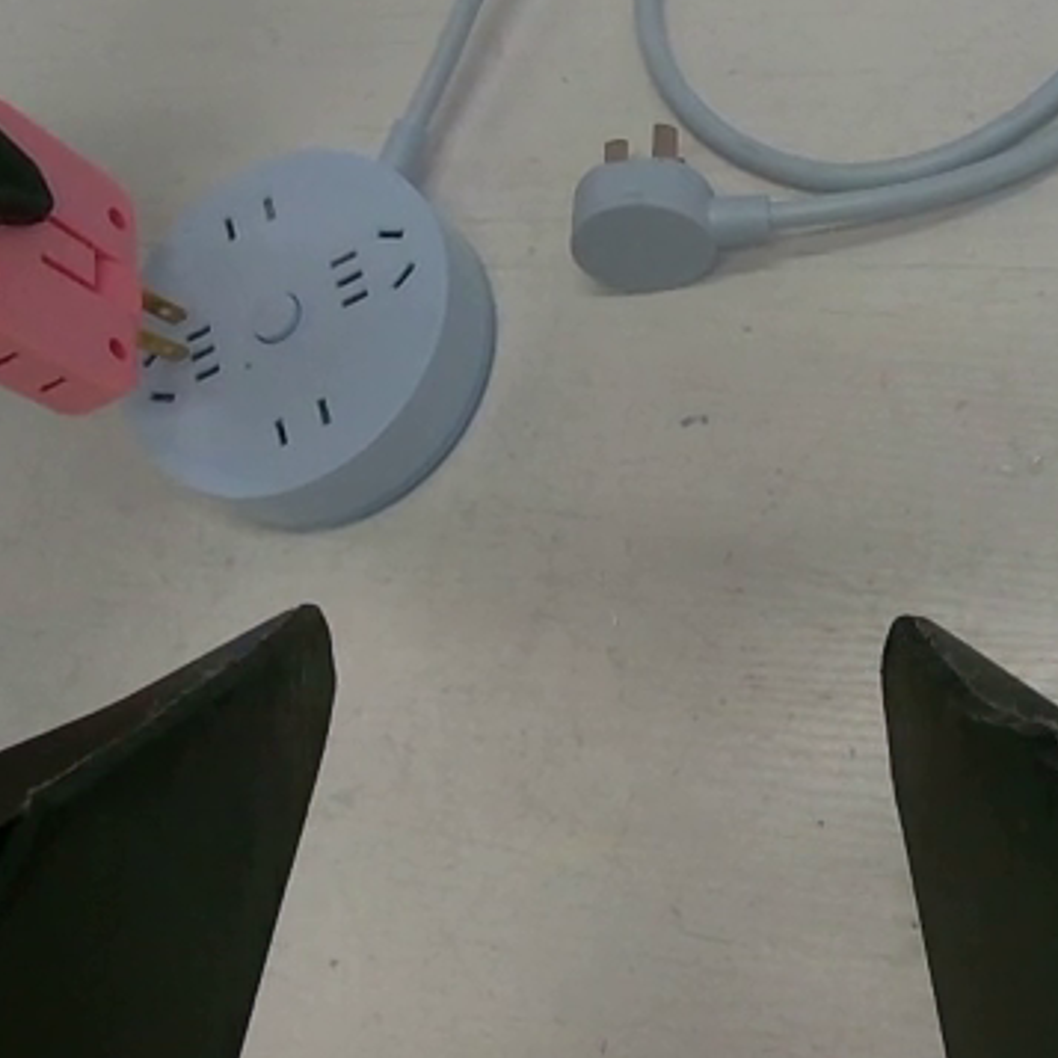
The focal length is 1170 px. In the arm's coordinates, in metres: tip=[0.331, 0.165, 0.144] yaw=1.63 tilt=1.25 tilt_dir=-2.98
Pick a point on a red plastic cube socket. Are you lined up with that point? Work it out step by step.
Red plastic cube socket: at (31, 306)
Spot straight below the gripper: (788, 769)
Error right in the picture ≈ -0.147 m
Error up in the picture ≈ 0.092 m
Picture right, in the arm's axes = (cos(yaw), sin(yaw)) = (cos(1.63), sin(1.63)) = (-0.059, 0.998)
Picture up, in the arm's axes = (-sin(yaw), cos(yaw)) = (-0.998, -0.059)
Move = error right × picture right + error up × picture up = -0.147 × (-0.059, 0.998) + 0.092 × (-0.998, -0.059) = (-0.083, -0.152) m
Goal = tip + move = (0.331, 0.165) + (-0.083, -0.152) = (0.248, 0.013) m
Distance to move = √((-0.083)² + (-0.152)²) = 0.173 m
Lined up (within 0.02 m)? 0.173 ≥ 0.02, so no
